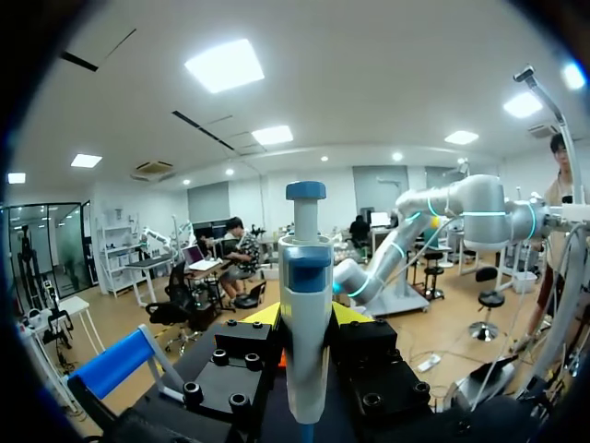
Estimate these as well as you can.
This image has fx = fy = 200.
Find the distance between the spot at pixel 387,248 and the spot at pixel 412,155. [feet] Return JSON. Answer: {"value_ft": 14.9}
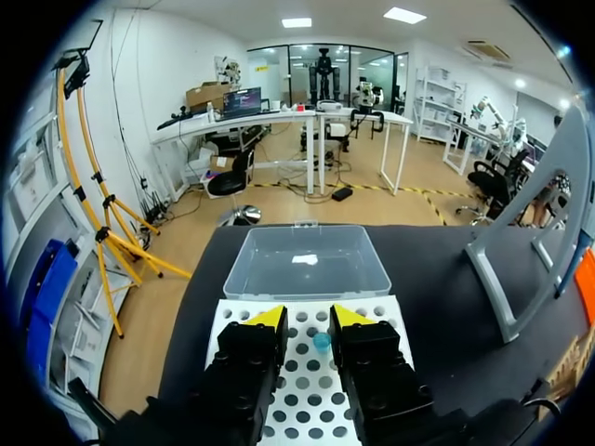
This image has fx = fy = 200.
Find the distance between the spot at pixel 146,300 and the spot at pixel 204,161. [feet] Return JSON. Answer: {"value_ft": 5.4}
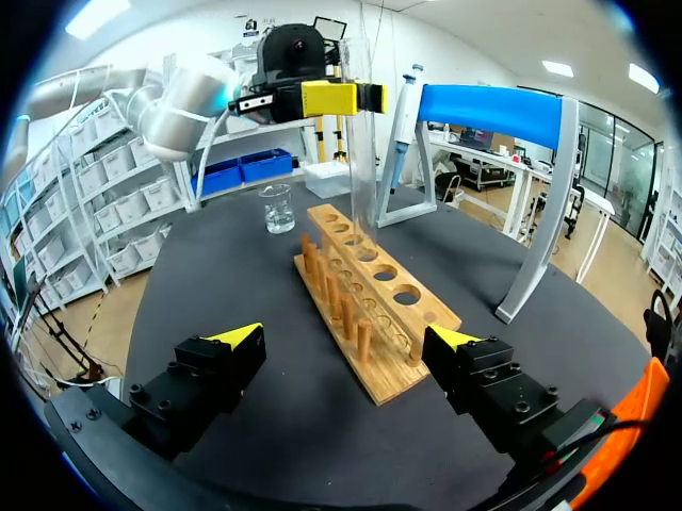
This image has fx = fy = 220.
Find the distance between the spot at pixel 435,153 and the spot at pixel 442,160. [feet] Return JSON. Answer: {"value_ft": 0.5}
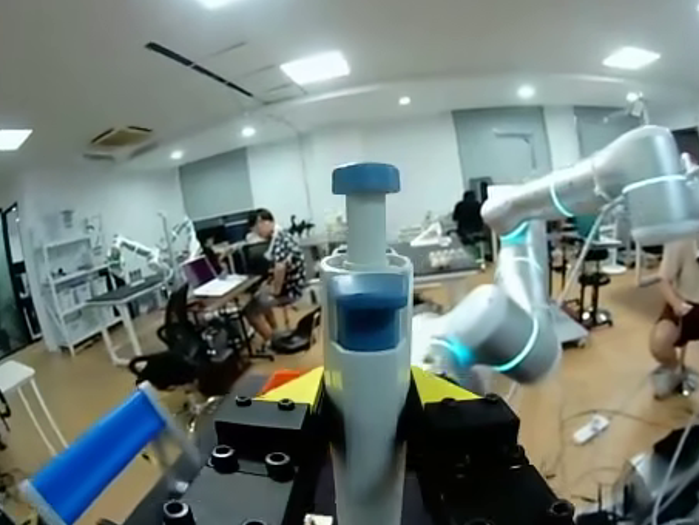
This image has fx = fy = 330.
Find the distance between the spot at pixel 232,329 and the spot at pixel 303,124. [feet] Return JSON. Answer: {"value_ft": 10.8}
